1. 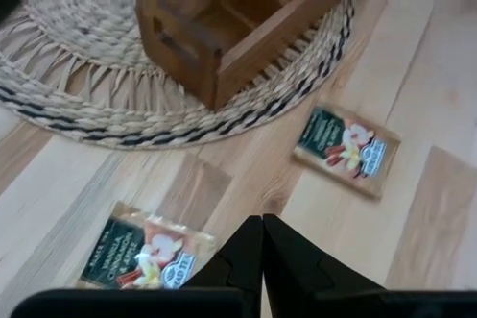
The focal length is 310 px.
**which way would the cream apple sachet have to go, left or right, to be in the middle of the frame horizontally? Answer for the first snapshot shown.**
left

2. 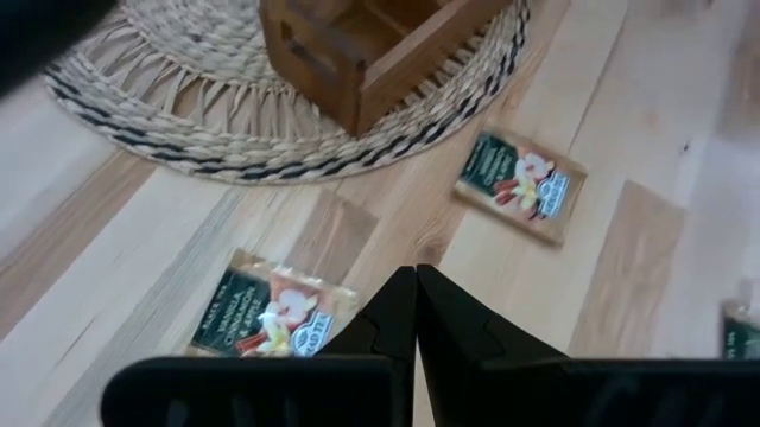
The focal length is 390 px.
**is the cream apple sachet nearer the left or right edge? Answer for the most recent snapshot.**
right

